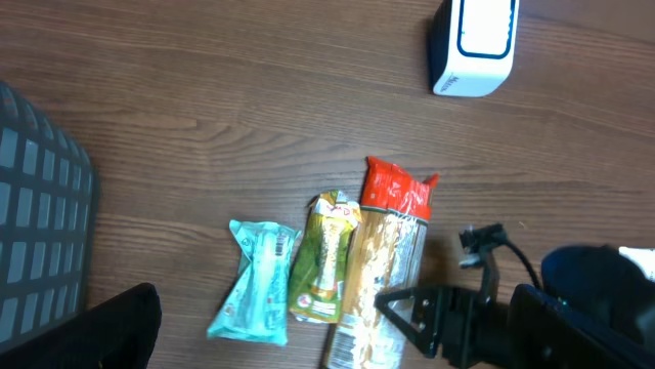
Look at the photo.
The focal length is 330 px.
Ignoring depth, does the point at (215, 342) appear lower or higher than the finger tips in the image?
lower
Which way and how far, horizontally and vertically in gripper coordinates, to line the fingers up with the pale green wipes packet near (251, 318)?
left 7.9 cm; down 19.9 cm
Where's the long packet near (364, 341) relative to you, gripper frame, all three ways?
right 3.8 cm; down 23.0 cm; forward 17.1 cm
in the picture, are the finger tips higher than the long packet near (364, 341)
yes
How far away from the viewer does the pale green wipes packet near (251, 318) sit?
33.9 cm
